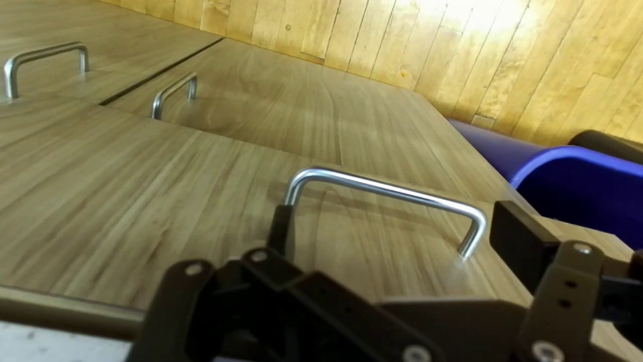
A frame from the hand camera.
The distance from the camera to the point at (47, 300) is 115 mm.
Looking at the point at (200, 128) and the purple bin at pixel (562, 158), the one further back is the purple bin at pixel (562, 158).
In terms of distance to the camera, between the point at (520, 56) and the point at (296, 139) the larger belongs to the point at (520, 56).
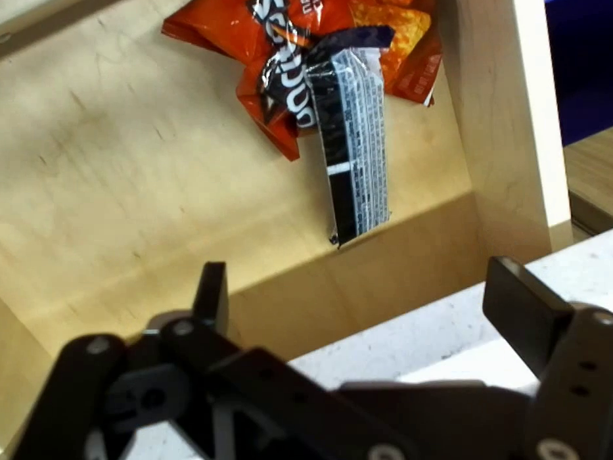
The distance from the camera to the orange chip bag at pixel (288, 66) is 235 mm.
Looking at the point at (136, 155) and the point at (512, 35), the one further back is the point at (136, 155).
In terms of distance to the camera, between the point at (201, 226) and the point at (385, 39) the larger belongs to the point at (201, 226).
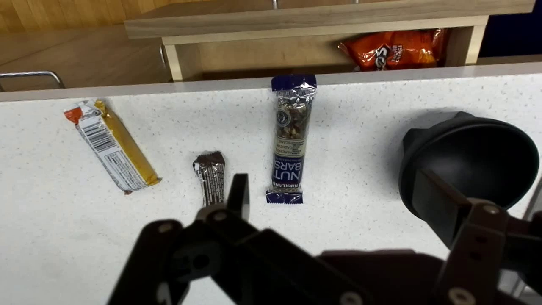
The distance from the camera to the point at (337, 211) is 407 mm.
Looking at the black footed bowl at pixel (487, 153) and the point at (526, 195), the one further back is the point at (526, 195).
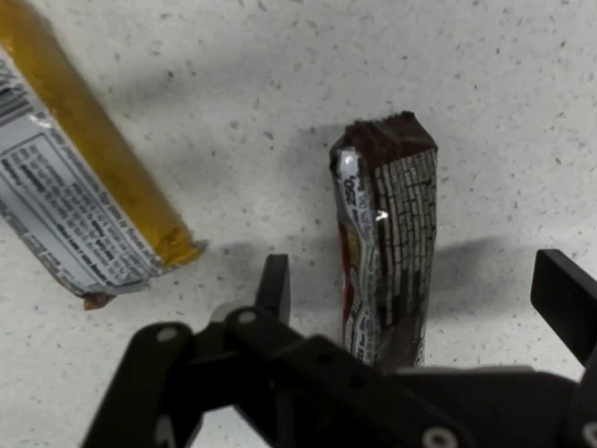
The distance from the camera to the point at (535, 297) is 156 mm.
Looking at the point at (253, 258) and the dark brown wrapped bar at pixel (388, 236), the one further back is the point at (253, 258).
